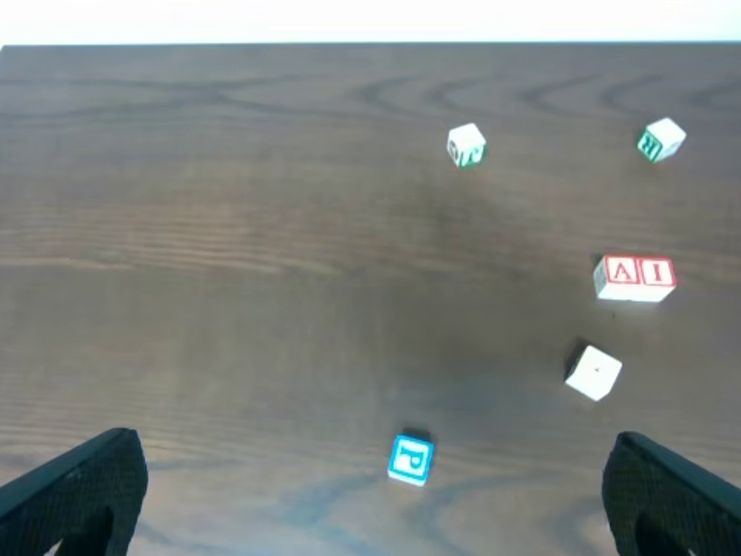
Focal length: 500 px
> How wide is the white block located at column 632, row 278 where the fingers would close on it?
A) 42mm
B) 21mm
A
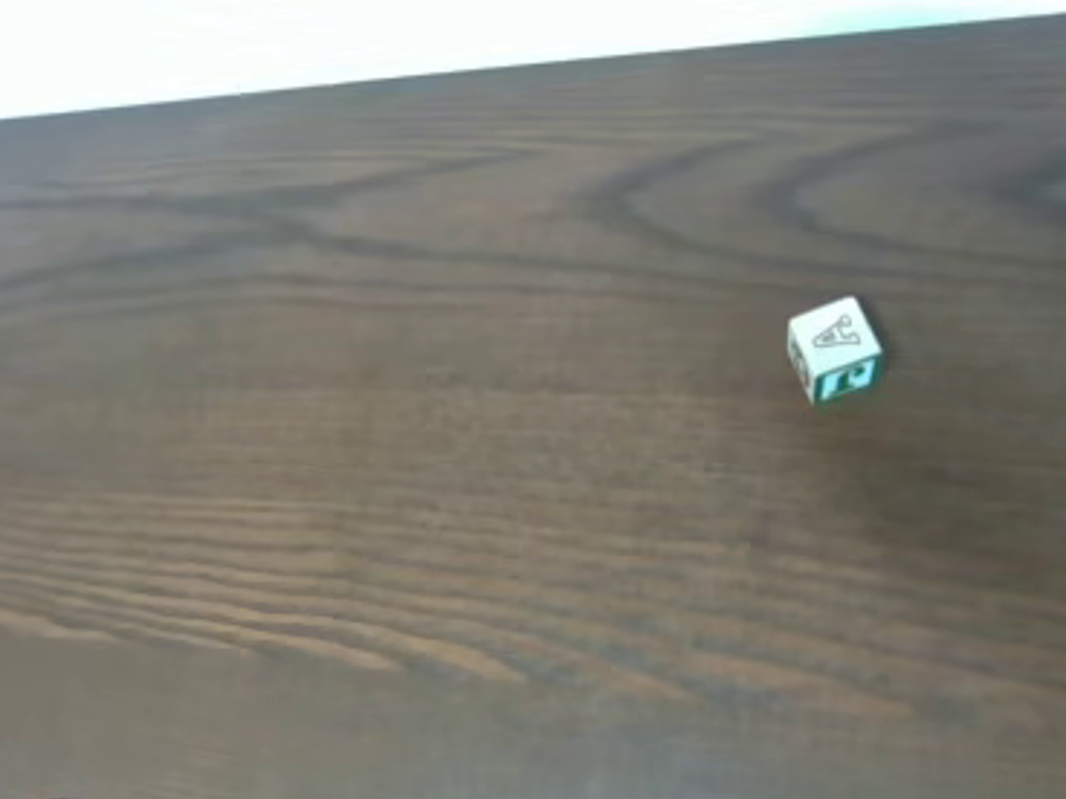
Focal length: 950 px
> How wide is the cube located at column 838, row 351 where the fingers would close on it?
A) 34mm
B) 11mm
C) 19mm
A
